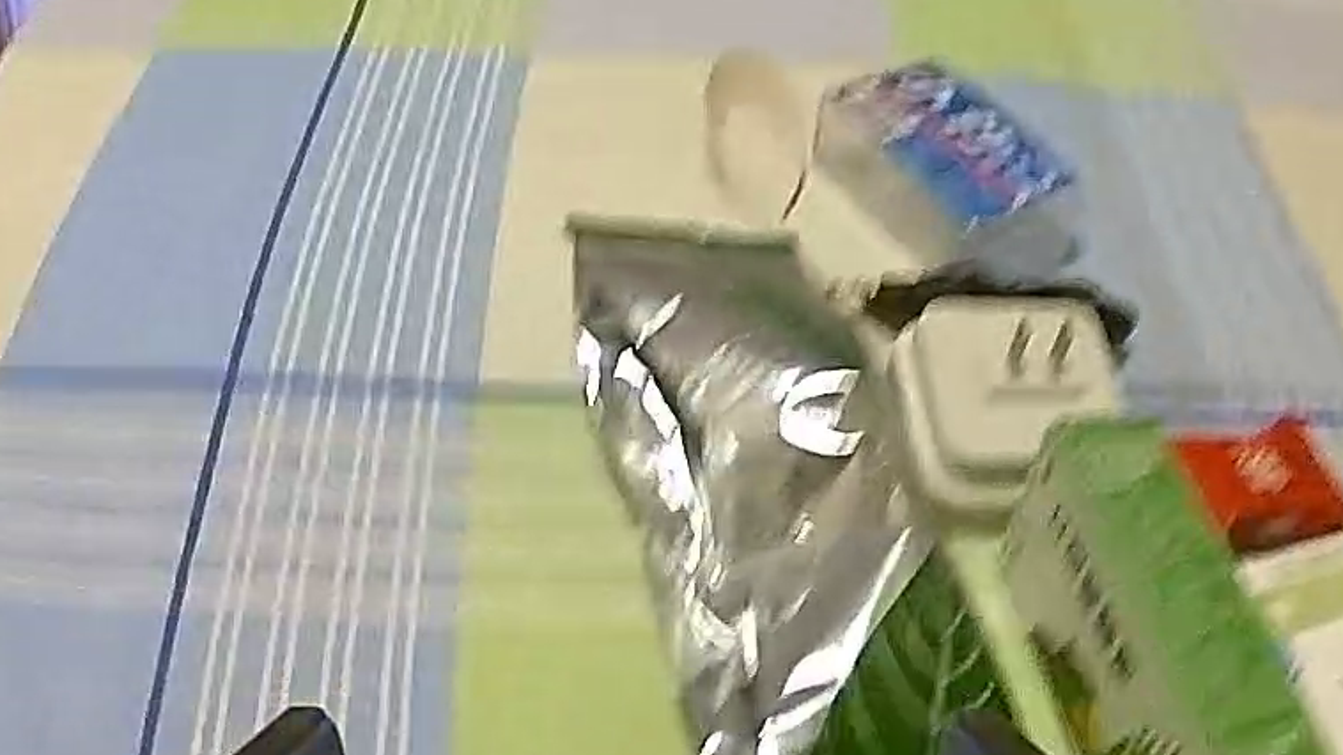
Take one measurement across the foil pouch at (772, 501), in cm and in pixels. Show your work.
Actual span ≈ 6.8 cm
Edges: (642, 542), (899, 463)
Span in the image = sqrt((899 - 642)^2 + (542 - 463)^2) = 269 px
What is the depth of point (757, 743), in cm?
26.9
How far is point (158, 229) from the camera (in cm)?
41.1
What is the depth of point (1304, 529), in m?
0.34
